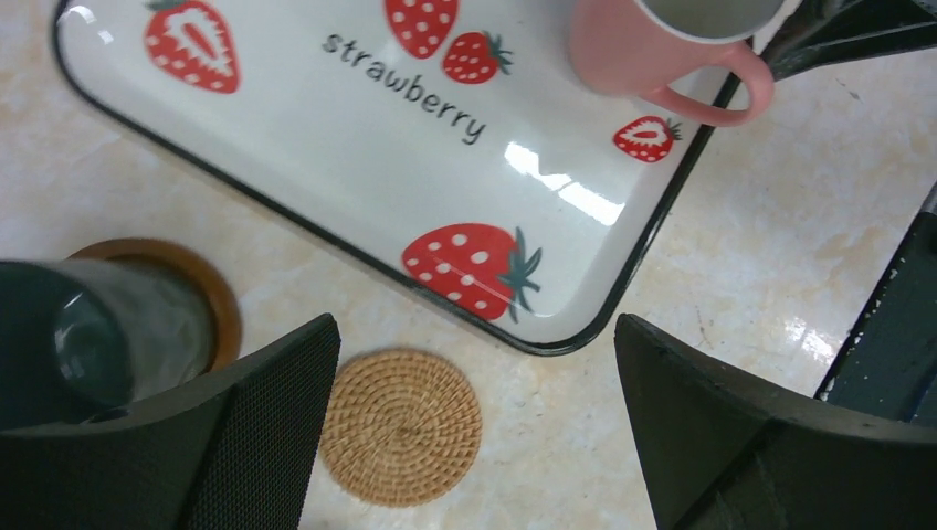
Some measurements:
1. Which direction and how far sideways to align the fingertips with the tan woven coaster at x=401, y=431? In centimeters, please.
4.6 centimeters to the left
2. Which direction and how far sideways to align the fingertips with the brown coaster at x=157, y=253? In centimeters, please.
18.1 centimeters to the left
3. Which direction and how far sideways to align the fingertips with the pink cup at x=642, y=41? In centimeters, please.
7.6 centimeters to the right
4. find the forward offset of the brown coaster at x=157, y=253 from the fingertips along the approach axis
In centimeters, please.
9.6 centimeters
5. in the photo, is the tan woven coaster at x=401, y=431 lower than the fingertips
Yep
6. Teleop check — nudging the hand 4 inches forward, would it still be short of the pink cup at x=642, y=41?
Yep
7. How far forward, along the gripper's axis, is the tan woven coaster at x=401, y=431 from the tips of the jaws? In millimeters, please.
28 millimeters
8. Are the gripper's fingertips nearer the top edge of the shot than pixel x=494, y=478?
Yep
